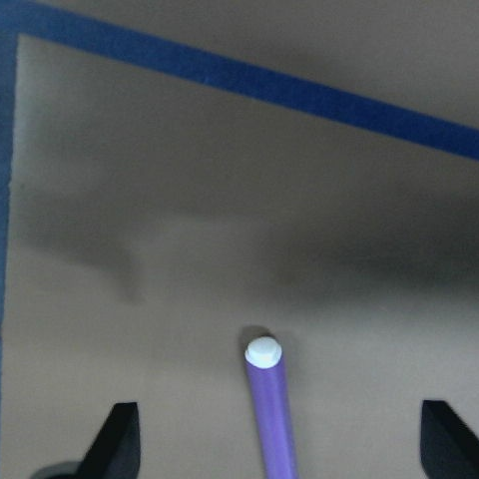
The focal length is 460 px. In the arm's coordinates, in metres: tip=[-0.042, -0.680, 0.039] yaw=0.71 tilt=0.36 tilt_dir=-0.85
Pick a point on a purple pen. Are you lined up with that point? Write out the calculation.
Purple pen: pixel (264, 361)
Going straight down, the gripper lands at: (276, 347)
Error right in the image ≈ -0.004 m
Error up in the image ≈ -0.005 m
Image right, in the arm's axes = (cos(yaw), sin(yaw)) = (cos(0.71), sin(0.71)) = (0.758, 0.652)
Image up, in the arm's axes = (-sin(yaw), cos(yaw)) = (-0.652, 0.758)
Move = error right × image right + error up × image up = -0.004 × (0.758, 0.652) + (-0.005) × (-0.652, 0.758) = (0.000, -0.006) m
Goal = tip + move = (-0.042, -0.680) + (0.000, -0.006) = (-0.042, -0.686) m
Length of the move = √(0.000² + (-0.006)²) = 0.006 m
Lined up (within 0.02 m)? 0.006 < 0.02, so yes
